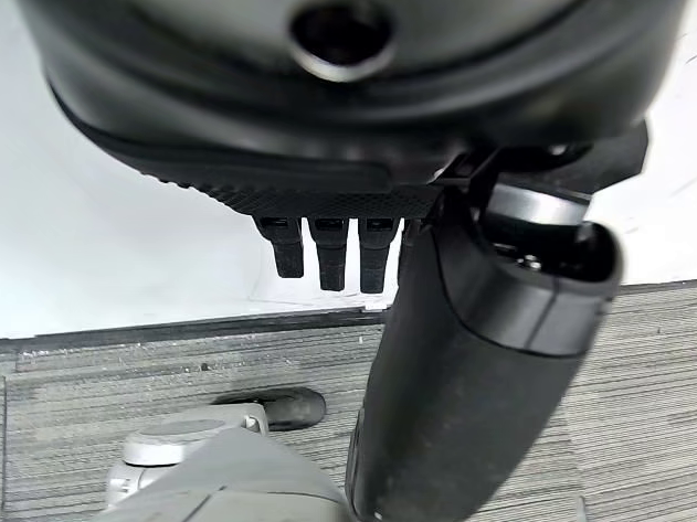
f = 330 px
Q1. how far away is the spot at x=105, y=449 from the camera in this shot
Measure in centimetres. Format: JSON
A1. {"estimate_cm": 52.6}

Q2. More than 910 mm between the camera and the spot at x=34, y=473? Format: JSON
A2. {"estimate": false}

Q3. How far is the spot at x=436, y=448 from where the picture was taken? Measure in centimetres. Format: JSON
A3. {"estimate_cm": 6.5}

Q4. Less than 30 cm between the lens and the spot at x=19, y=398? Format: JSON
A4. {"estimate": false}

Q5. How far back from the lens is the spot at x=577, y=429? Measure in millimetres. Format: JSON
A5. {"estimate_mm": 580}

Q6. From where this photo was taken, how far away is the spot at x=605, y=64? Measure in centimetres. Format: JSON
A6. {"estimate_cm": 4.4}

